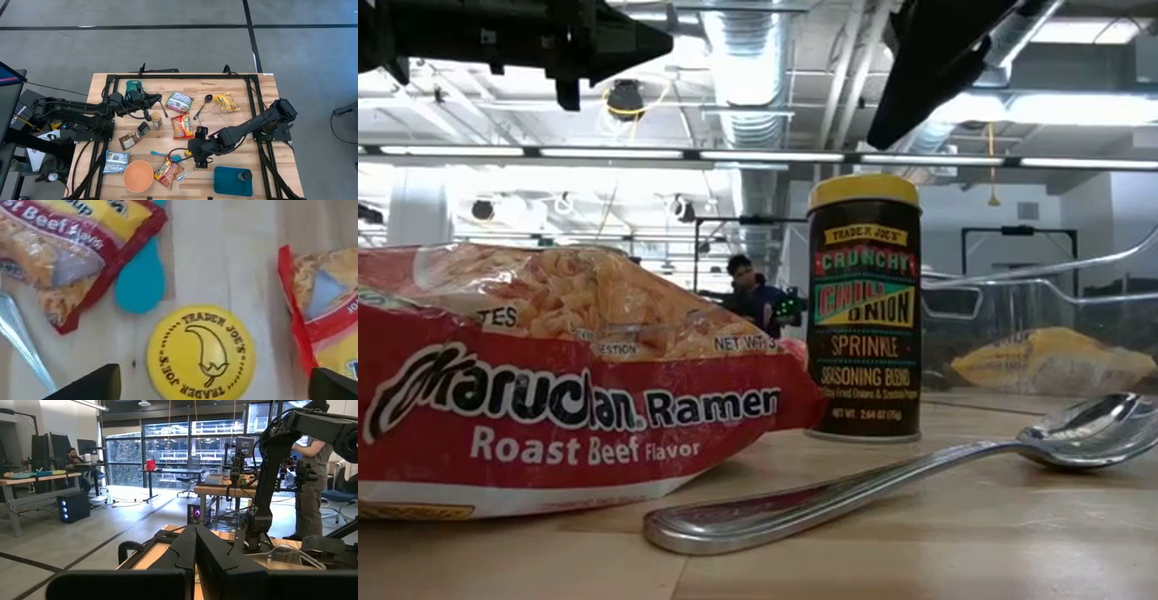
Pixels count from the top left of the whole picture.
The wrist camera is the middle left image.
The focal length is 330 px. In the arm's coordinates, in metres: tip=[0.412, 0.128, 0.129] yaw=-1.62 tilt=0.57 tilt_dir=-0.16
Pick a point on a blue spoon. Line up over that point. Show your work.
Blue spoon: at (144, 257)
Spot straight below the gripper: (206, 382)
Gap right in the picture ≈ -0.035 m
Gap up in the picture ≈ 0.098 m
Picture right, in the arm's axes = (cos(yaw), sin(yaw)) = (cos(-1.62), sin(-1.62)) = (-0.049, -0.999)
Picture up, in the arm's axes = (-sin(yaw), cos(yaw)) = (0.999, -0.049)
Move = gap right × picture right + gap up × picture up = -0.035 × (-0.049, -0.999) + 0.098 × (0.999, -0.049) = (0.100, 0.030) m
Goal = tip + move = (0.412, 0.128) + (0.100, 0.030) = (0.512, 0.158) m
Distance to move = √(0.100² + 0.030²) = 0.104 m
Lined up already (within 0.02 m)? 0.104 ≥ 0.02, so no
